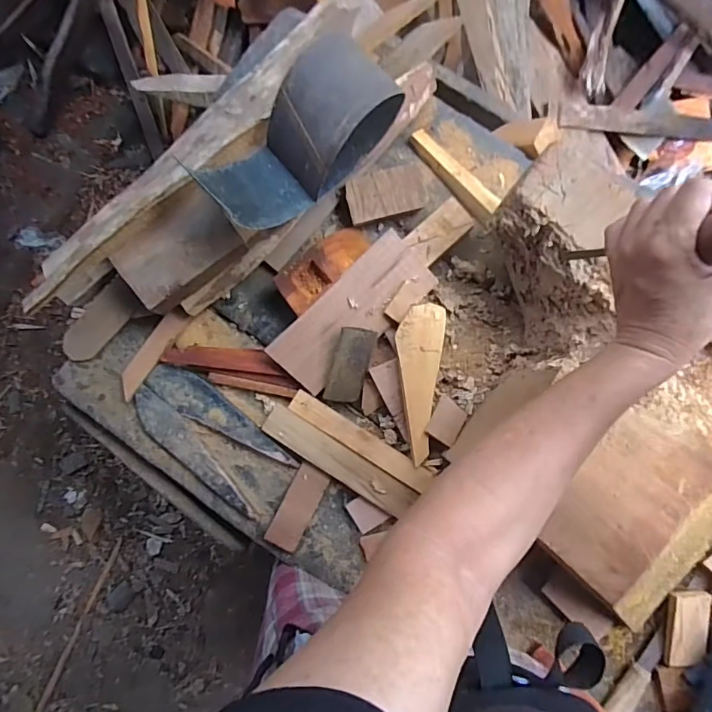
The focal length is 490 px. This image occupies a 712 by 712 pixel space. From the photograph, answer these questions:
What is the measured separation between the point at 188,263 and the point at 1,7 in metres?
1.120

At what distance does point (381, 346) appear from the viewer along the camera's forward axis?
0.625 metres

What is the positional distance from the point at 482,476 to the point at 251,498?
1.293 feet

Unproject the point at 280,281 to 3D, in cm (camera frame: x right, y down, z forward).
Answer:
(-9.4, -9.1, 60.1)

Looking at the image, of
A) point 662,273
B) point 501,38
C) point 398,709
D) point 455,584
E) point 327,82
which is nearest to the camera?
point 398,709

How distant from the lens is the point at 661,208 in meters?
0.323

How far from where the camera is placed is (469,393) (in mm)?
626

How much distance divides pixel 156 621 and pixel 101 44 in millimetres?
1392

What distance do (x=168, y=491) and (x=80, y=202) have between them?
2.779 ft

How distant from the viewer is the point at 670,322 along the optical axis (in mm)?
322

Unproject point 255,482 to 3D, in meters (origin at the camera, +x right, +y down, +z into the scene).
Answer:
(-0.131, 0.166, 0.628)

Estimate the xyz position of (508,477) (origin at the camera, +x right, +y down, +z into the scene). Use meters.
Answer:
(0.096, 0.077, 0.305)

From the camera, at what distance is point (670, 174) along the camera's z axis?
1187 millimetres

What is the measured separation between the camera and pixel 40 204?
1.160 metres

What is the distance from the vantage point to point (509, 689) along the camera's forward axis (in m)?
0.318

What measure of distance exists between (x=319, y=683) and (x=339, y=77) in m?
0.516

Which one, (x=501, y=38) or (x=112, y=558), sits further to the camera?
(x=112, y=558)

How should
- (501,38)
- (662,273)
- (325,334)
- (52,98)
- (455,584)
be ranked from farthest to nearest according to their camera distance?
(52,98) > (501,38) > (325,334) > (662,273) > (455,584)

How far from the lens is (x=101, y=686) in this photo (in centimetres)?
121.8

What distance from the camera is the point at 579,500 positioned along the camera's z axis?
471 millimetres

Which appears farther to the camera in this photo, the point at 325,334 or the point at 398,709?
the point at 325,334

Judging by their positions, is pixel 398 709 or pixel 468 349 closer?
pixel 398 709

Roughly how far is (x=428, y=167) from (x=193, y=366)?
409 millimetres
